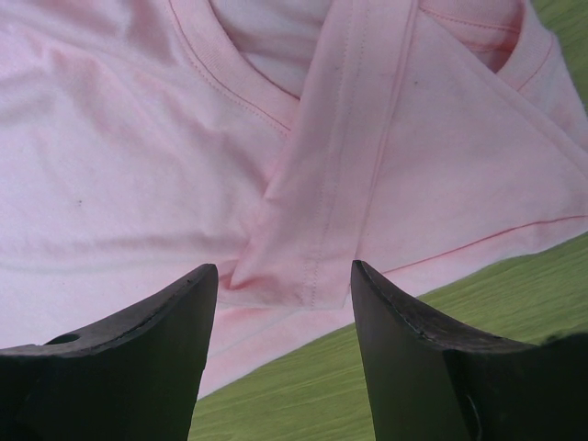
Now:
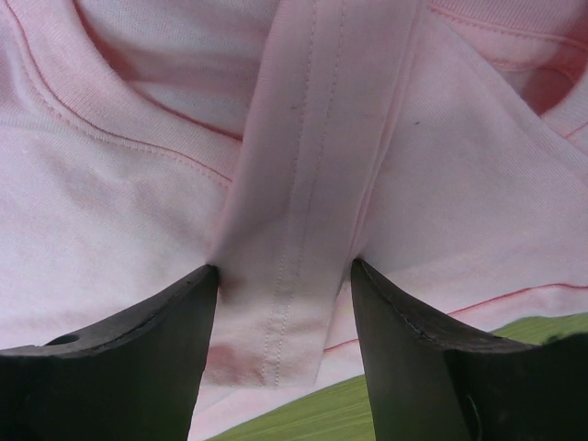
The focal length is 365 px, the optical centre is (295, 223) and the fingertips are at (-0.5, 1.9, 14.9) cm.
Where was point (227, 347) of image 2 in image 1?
[274, 276]
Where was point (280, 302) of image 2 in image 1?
[317, 234]
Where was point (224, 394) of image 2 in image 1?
[260, 328]
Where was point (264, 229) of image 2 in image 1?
[307, 166]
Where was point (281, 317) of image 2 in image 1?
[317, 247]
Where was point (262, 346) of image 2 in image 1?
[302, 274]
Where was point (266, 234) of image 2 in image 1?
[308, 171]
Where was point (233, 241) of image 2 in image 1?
[286, 179]
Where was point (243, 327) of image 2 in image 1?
[287, 258]
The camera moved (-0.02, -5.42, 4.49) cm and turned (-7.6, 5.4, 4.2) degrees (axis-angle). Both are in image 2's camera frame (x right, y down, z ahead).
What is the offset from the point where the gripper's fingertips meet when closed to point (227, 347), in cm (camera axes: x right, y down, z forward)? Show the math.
Match in image 1: (274, 276)
Lens distortion: small
With the camera's turn undone = (274, 276) rotated by (7.6, -5.4, -4.2) degrees = (242, 230)
Disparity in y = 230 − 347 = -117 px
Pixels from centre = 230 − 223 = 7 px
Depth = (focal length × move down − pixels from centre × move ahead) / disparity = (365 × (-5.42) − 7 × 4.49) / (-117) = (-1978.3 − 31.43) / (-117) = -2009.73 / (-117) = 17.2 cm
Right of the camera = (x − centre x) × depth / focal length = (227 − 295) × 17.2 / 365 = -3.2 cm
Down from the camera = (y − centre y) × depth / focal length = (347 − 223) × 17.2 / 365 = 5.8 cm
Offset = (right, down, depth) − fingertips = (-3.2, 5.8, 17.2) − (-0.5, 1.9, 14.9) = (-2.7, 3.9, 2.3) cm
If I closed now, would that point be between the fingertips? no
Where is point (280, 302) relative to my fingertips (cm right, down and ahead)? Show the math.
Match in image 1: (317, 234)
Lens distortion: small
With the camera's turn undone = (317, 234) rotated by (7.6, -5.4, -4.2) degrees = (282, 185)
Disparity in y = 185 − 302 = -117 px
Pixels from centre = 185 − 223 = -38 px
Depth = (focal length × move down − pixels from centre × move ahead) / disparity = (365 × (-5.42) − (-38) × 4.49) / (-117) = (-1978.3 − (-170.62)) / (-117) = -1807.68 / (-117) = 15.5 cm
Right of the camera = (x − centre x) × depth / focal length = (280 − 295) × 15.5 / 365 = -0.6 cm
Down from the camera = (y − centre y) × depth / focal length = (302 − 223) × 15.5 / 365 = 3.4 cm
Offset = (right, down, depth) − fingertips = (-0.6, 3.4, 15.5) − (-0.5, 1.9, 14.9) = (-0.1, 1.5, 0.6) cm
If I closed now, would that point be between the fingertips? maybe
